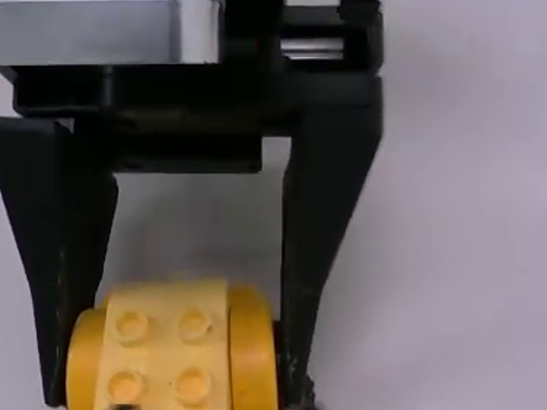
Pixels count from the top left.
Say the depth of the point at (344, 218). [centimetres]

The point at (344, 218) is at a depth of 14.4 centimetres.

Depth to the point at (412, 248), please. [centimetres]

The point at (412, 248) sits 20.9 centimetres from the camera.

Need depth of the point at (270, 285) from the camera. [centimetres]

The range from the camera to the point at (270, 285) is 19.9 centimetres.

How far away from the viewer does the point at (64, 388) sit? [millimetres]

In camera coordinates, the point at (64, 388) has a depth of 150 millimetres.

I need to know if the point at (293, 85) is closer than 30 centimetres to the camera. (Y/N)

Y

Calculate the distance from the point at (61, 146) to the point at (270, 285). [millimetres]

Measured point to point, the point at (61, 146) and the point at (270, 285) are 90 millimetres apart.

